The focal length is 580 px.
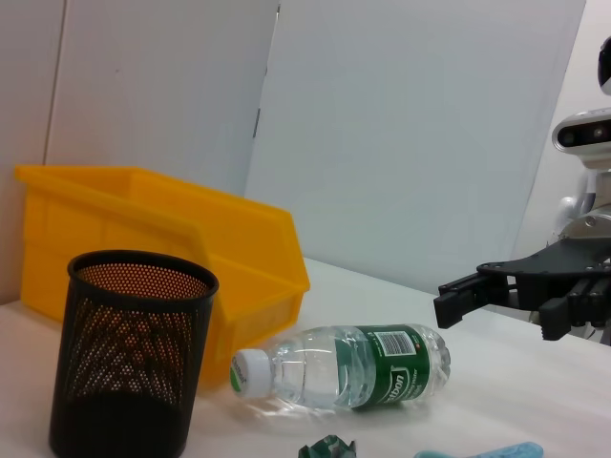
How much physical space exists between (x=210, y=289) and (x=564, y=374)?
44.0 cm

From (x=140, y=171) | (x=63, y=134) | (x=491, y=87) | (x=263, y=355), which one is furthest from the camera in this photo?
(x=491, y=87)

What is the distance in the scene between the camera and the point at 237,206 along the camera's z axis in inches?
22.30

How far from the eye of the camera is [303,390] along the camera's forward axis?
0.415 metres

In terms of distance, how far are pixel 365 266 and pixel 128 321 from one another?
0.628m

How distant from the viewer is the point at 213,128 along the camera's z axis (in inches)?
31.11

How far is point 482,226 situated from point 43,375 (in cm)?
62.5

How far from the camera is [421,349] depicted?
1.488ft

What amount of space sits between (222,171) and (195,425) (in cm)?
52.0

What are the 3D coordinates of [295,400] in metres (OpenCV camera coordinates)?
(-0.002, 0.121, 0.417)

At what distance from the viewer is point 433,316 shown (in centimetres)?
73.7

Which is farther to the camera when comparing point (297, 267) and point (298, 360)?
point (297, 267)

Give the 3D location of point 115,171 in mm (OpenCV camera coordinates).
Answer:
(-185, -61, 588)

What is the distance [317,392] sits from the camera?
41.8cm

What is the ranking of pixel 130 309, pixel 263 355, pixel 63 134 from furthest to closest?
pixel 63 134 > pixel 263 355 > pixel 130 309

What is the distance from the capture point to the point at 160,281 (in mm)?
372

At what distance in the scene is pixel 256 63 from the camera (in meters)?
0.855

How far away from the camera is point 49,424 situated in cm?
35.1

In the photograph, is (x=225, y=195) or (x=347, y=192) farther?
(x=347, y=192)

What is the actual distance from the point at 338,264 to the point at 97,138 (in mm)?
446

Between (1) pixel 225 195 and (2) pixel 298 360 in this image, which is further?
(1) pixel 225 195

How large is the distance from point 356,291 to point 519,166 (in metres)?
0.285

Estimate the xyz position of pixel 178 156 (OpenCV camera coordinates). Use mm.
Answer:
(-151, -93, 726)
